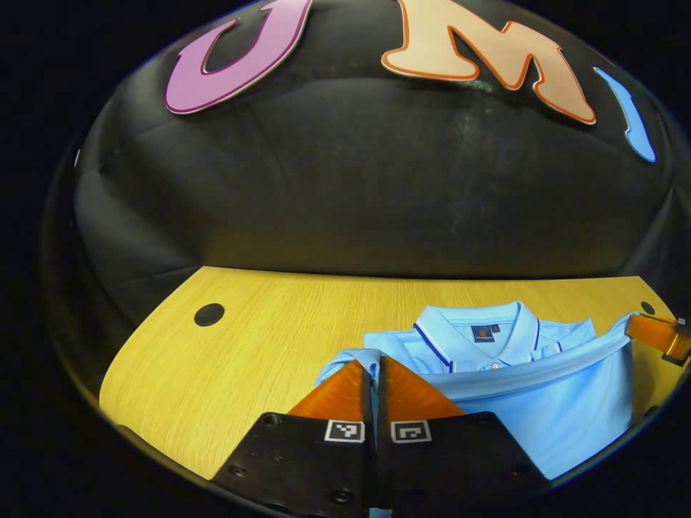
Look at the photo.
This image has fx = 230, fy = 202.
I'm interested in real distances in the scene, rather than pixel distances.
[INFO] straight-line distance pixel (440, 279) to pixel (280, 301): 9.3 inches.
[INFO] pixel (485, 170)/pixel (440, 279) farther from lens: Pixel (440, 279).
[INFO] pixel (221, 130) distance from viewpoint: 8.7 inches.
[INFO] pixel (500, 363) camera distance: 6.6 inches.
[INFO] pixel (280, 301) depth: 12.1 inches.
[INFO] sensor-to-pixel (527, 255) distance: 10.2 inches.
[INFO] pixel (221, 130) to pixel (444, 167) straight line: 11.1 inches.
